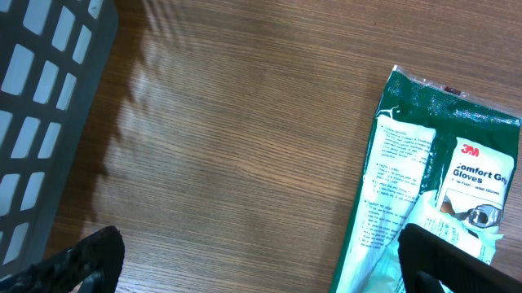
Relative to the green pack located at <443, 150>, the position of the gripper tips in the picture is lower.
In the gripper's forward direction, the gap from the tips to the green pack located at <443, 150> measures 13.5 cm.
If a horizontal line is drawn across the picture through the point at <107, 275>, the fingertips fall above it.
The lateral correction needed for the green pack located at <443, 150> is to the right.
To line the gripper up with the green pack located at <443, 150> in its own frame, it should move 16.1 cm right and 3.1 cm down.
